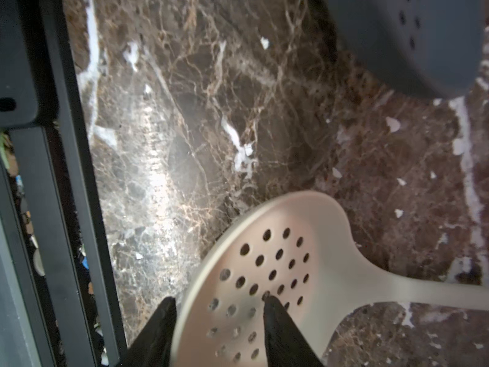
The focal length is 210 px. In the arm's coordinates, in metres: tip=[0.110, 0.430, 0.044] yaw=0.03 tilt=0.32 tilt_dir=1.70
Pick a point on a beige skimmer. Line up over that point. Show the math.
Beige skimmer: at (269, 253)
Where the gripper would land: (219, 306)
Gap right in the image ≈ 0.024 m
Gap up in the image ≈ 0.022 m
Image right, in the arm's axes = (cos(yaw), sin(yaw)) = (cos(0.03), sin(0.03)) = (1.000, 0.030)
Image up, in the arm's axes = (-sin(yaw), cos(yaw)) = (-0.030, 1.000)
Move = gap right × image right + gap up × image up = 0.024 × (1.000, 0.030) + 0.022 × (-0.030, 1.000) = (0.023, 0.023) m
Target = tip + move = (0.110, 0.430) + (0.023, 0.023) = (0.133, 0.453) m
Distance to move = √(0.023² + 0.023²) = 0.033 m
Lined up before the move (within 0.02 m)? 0.033 ≥ 0.02, so no
